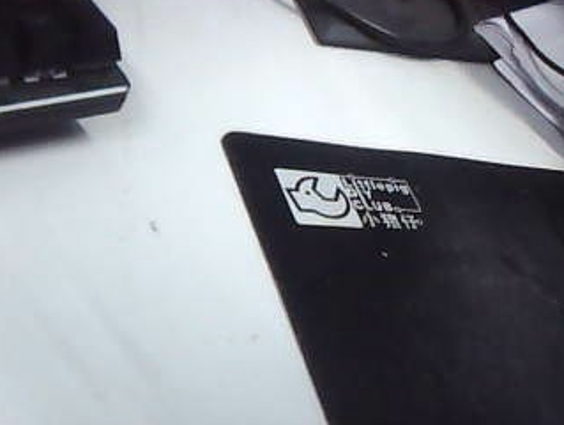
Input: Looking at this photo, what's the depth of point <144, 77>, in m? Number only.
Output: 0.365
Input: depth check: point <520, 92> vs point <384, 280>, which is farther
Output: point <520, 92>
Input: depth of point <469, 238>
Use m. Number only.
Output: 0.370
Input: Tell which is farther away: point <13, 22> or point <257, 195>.
Output: point <257, 195>
Input: Distance of point <499, 55> from the lens, in m? Number only.
Output: 0.519
Input: Point <469, 238> from point <499, 55>, distance, in m? Number only.
Output: 0.193
